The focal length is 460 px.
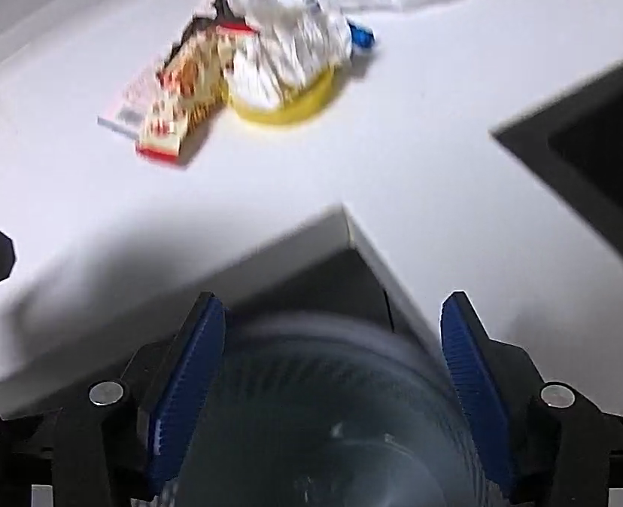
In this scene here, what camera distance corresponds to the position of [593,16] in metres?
0.295

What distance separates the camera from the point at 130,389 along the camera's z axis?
8.3 centimetres

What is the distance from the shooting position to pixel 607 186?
0.308m

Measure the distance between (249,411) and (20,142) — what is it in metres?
0.331

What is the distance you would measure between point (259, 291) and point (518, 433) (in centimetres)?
20.6

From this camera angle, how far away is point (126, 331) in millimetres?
244

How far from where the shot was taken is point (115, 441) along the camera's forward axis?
7.3 cm

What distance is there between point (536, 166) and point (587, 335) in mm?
100

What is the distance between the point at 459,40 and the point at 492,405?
0.307m

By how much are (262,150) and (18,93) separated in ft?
1.297

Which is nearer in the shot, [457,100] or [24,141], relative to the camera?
[457,100]

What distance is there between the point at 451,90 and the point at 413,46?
64 millimetres

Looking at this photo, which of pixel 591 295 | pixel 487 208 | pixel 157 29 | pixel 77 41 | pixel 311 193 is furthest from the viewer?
pixel 77 41

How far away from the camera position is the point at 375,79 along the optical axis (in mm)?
302

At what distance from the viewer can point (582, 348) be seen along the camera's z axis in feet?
0.552

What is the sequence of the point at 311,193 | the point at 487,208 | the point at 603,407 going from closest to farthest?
1. the point at 603,407
2. the point at 487,208
3. the point at 311,193

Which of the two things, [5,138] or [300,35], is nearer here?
[300,35]

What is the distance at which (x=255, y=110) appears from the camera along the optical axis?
0.941ft

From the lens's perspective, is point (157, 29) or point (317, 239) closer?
point (317, 239)

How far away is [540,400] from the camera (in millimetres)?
75

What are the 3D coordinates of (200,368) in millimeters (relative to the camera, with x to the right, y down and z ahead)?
(-25, 26, 101)

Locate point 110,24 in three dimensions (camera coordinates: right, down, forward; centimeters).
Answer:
(-26.5, -28.7, 50.5)

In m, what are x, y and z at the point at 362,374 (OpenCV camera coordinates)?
(0.033, 0.082, 0.303)
